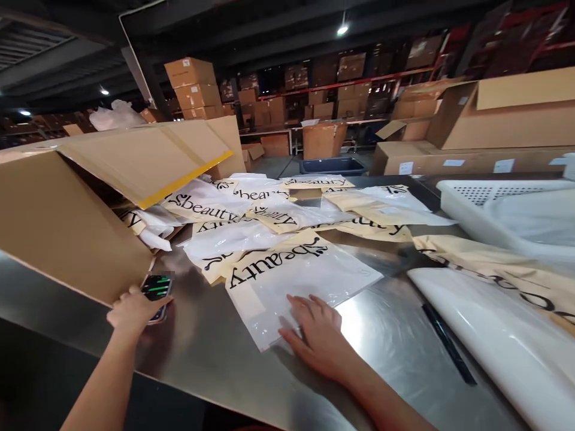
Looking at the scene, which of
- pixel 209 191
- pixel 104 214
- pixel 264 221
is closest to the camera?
pixel 104 214

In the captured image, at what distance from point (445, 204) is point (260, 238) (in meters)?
0.656

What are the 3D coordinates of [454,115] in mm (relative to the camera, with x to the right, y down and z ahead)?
(1196, -988, 1683)

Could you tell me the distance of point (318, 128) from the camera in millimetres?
3189

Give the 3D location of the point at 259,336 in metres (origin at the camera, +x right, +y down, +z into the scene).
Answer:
(-0.058, 0.320, 0.380)

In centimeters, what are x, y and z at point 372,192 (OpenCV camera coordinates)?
(33.6, -12.7, 87.5)

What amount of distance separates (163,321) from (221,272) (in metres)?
0.194

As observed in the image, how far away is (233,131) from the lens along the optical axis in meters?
0.955

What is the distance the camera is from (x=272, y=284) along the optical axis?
0.467 metres

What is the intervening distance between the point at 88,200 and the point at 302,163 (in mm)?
1592

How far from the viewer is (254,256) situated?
54.1cm

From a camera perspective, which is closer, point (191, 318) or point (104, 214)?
point (104, 214)

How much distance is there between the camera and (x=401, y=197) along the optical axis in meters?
0.846

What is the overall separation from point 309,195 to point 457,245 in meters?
0.635

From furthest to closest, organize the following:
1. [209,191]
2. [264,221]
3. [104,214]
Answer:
[209,191] > [264,221] > [104,214]

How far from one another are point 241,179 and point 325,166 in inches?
39.78

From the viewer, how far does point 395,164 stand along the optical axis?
5.861 feet

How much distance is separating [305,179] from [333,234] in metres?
0.471

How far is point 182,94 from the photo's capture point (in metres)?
2.587

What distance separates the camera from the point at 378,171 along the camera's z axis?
1.954 m

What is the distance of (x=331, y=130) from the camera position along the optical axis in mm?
3238
